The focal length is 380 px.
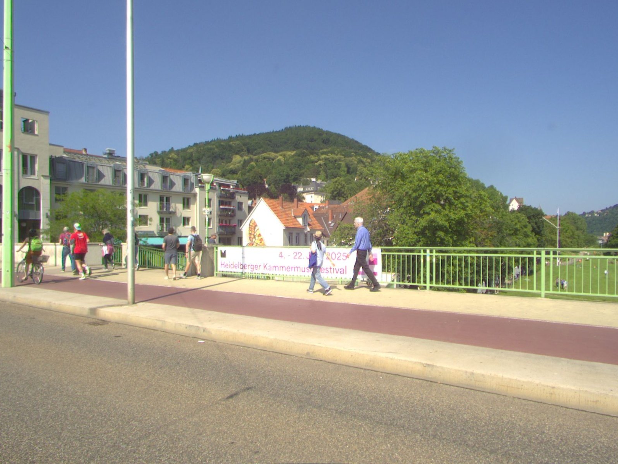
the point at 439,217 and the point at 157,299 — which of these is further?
the point at 439,217

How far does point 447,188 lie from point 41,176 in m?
40.8

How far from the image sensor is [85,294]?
9429mm

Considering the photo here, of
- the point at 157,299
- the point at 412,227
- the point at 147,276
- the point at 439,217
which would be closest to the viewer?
the point at 157,299

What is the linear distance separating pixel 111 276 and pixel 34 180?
3494 cm

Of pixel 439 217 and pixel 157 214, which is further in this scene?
pixel 157 214

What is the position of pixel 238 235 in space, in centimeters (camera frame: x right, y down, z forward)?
(-1148, 52, 6224)

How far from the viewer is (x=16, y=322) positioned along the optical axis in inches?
287

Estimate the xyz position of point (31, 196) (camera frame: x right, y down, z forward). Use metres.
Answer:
(-29.18, -3.57, 40.09)

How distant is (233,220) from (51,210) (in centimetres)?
2538

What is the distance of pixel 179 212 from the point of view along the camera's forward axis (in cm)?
5366

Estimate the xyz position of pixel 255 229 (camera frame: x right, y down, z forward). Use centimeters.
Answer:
(-746, -25, 5282)

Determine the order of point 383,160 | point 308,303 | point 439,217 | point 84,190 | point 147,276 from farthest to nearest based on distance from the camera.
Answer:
1. point 84,190
2. point 383,160
3. point 439,217
4. point 147,276
5. point 308,303

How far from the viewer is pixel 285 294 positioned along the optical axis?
9.08 meters

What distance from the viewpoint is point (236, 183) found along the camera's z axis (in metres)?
64.0

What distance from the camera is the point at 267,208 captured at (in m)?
51.7

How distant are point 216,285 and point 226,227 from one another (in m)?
49.2

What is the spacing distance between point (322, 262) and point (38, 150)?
143 feet

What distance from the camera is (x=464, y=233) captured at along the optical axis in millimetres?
29845

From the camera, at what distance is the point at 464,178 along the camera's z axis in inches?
1254

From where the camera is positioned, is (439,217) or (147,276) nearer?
(147,276)

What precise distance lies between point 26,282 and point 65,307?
494 cm

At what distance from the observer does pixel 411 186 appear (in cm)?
2855
